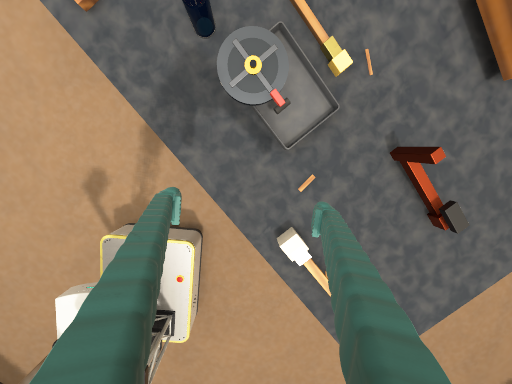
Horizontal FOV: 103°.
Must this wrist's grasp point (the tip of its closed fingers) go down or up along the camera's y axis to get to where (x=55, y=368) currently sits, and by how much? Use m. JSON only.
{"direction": "down", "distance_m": 0.016}

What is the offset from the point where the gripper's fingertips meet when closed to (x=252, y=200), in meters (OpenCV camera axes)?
(0.002, -0.001, 0.294)

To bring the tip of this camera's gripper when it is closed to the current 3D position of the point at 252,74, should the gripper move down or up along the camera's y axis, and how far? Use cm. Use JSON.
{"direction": "up", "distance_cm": 30.3}

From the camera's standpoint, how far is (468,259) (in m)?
0.658

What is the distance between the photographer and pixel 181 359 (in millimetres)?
1570

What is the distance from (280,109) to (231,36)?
0.197m

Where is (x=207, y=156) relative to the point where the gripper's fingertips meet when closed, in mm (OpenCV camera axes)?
(-125, -127, 269)

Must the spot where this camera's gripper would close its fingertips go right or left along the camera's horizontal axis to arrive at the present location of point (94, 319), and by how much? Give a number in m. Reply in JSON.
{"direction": "left", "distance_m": 0.039}

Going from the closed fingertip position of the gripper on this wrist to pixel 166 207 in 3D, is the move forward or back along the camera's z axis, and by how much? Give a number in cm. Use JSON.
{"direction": "back", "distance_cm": 9.6}

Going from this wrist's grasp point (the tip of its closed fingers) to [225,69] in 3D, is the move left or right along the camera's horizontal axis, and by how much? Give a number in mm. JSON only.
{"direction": "left", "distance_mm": 60}

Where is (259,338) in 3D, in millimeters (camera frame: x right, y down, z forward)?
(27, 1139, 1569)

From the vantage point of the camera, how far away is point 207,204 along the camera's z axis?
1.383 metres

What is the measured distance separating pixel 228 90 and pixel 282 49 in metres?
0.157

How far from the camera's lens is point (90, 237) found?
1385mm

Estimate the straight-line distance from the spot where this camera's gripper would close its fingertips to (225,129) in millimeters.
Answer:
335

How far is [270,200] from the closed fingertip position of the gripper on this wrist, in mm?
302

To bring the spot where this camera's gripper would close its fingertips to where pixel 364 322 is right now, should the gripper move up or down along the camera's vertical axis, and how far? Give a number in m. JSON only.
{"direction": "down", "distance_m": 0.023}

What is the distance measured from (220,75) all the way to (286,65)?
158mm

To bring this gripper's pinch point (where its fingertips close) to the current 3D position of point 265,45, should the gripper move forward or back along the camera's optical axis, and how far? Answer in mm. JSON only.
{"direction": "forward", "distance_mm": 167}

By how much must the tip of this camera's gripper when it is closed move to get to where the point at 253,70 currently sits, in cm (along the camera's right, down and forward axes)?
(0.6, -31.0, 17.0)
